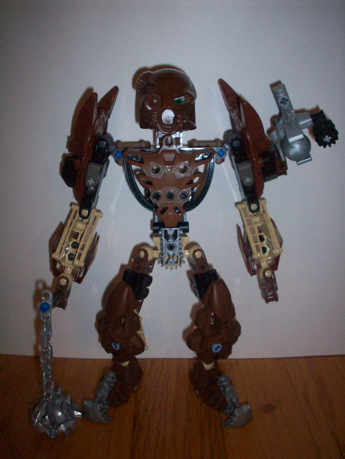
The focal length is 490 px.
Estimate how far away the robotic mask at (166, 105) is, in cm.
27.4
